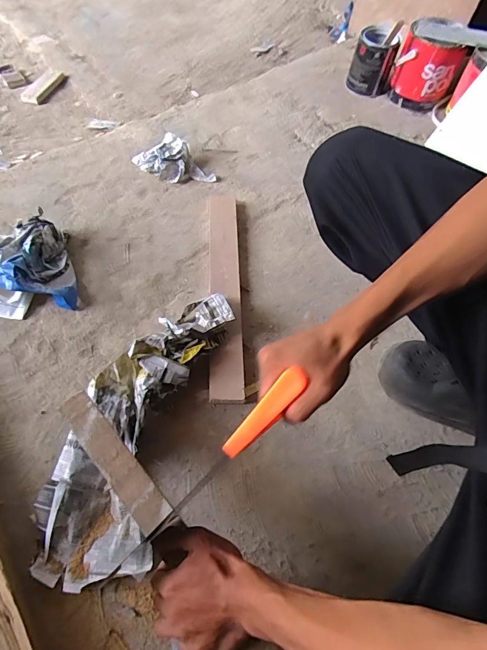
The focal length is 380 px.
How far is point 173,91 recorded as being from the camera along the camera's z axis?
1123 mm

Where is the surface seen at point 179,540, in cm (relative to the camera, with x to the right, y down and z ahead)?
(-6.6, 21.9, 38.0)

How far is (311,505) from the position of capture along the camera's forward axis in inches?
21.62

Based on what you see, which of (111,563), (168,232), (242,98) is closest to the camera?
(111,563)

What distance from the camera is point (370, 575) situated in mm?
503

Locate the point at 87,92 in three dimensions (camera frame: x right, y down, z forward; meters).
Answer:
(-0.446, -0.657, 1.073)

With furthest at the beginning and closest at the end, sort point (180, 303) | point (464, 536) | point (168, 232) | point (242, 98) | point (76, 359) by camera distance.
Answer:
point (242, 98) → point (168, 232) → point (180, 303) → point (76, 359) → point (464, 536)

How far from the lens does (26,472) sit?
1.743ft

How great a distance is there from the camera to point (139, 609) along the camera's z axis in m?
0.46

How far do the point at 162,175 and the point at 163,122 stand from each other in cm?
23.0

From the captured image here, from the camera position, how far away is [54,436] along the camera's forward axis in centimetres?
56.2

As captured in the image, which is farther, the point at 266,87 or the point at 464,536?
the point at 266,87

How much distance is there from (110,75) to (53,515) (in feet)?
3.92

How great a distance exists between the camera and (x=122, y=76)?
3.724 feet

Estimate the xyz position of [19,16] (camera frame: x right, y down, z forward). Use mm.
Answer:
(-726, -992, 1209)

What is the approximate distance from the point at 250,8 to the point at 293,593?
1.88 metres

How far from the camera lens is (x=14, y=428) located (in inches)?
22.14

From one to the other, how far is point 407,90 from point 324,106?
219 millimetres

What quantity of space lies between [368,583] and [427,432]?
0.24 m

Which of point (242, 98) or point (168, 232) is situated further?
point (242, 98)

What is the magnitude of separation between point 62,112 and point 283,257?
76.0 cm

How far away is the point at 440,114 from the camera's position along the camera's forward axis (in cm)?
111.8

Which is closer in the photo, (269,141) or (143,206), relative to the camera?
(143,206)
